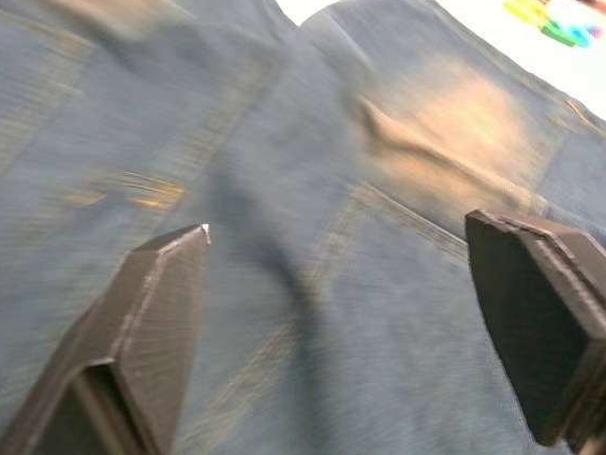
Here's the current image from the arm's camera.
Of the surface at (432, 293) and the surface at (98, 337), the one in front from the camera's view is the surface at (98, 337).
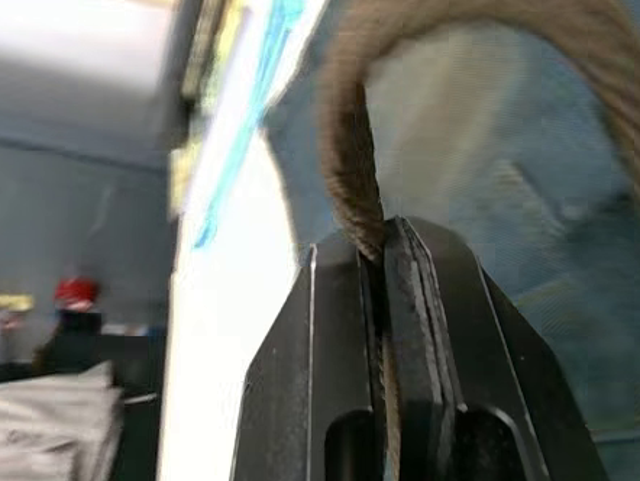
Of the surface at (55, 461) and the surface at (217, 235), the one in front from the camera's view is the surface at (217, 235).
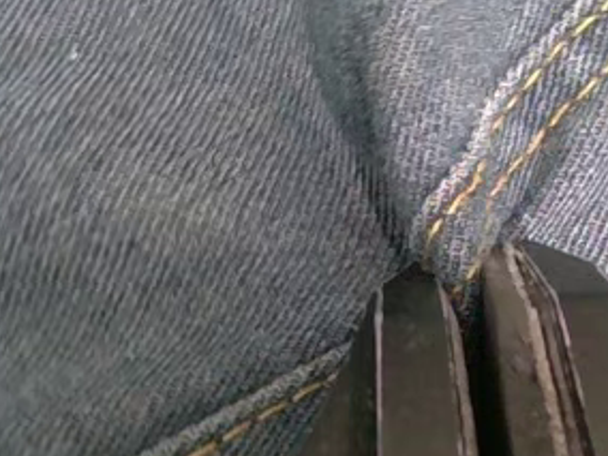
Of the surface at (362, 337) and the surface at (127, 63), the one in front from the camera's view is the surface at (362, 337).
